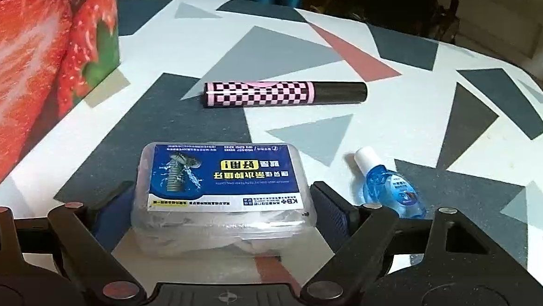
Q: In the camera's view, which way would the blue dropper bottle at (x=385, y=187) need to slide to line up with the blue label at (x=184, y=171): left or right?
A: left
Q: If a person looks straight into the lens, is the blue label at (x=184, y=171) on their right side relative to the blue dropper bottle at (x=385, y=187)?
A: yes
